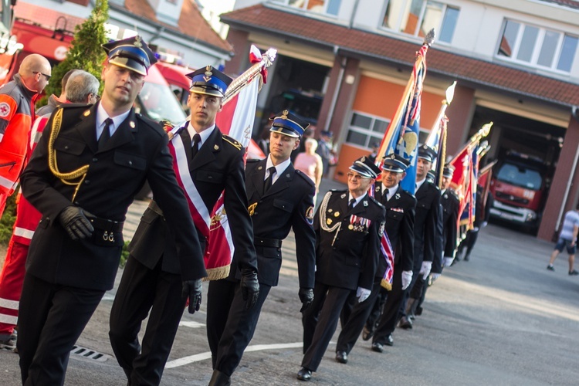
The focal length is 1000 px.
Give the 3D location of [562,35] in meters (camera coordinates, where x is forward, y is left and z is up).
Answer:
(38.09, -10.41, 5.99)

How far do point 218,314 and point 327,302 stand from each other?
211cm

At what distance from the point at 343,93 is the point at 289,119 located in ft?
102

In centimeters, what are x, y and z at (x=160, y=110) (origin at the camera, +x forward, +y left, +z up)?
(2003, 259, 167)

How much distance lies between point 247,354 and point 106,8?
4.14 m

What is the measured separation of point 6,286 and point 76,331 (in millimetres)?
2259

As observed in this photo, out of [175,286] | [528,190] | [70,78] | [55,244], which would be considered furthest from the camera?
[528,190]

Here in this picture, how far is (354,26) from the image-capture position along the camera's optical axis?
3962cm

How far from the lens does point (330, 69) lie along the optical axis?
39.9 m

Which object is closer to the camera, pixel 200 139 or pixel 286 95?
pixel 200 139

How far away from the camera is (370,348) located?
11.6 meters

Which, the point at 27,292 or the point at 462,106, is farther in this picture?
the point at 462,106

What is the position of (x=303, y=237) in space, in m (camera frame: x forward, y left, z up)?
(7.91, -0.11, -0.35)

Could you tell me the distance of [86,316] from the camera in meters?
5.02

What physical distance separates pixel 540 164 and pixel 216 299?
3269cm

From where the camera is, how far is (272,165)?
793 cm

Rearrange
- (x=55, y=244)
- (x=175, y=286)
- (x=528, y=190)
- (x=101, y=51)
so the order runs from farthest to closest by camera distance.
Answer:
(x=528, y=190), (x=101, y=51), (x=175, y=286), (x=55, y=244)

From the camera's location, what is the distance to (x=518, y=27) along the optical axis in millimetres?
38500

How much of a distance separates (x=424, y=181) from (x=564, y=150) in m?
26.0

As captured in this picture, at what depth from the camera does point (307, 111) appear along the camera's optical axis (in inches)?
1606

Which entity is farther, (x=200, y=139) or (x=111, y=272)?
(x=200, y=139)

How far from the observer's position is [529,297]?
2002 cm

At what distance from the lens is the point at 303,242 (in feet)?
26.0
